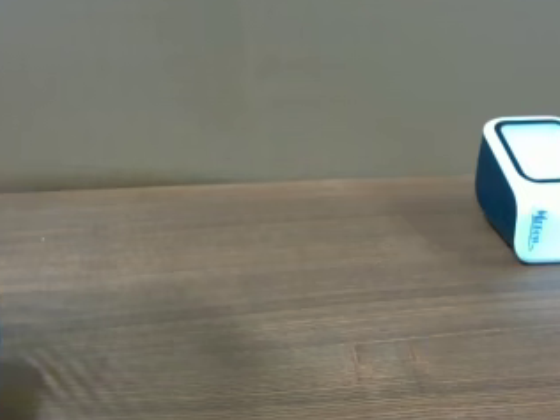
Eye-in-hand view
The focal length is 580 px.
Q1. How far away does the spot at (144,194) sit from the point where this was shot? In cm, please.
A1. 60.9 cm

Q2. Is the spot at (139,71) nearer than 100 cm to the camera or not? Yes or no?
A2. yes

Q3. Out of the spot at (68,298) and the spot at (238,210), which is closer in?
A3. the spot at (68,298)

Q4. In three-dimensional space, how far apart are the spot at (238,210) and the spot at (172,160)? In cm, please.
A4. 10.4 cm

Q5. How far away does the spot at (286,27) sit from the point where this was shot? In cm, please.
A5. 57.1 cm

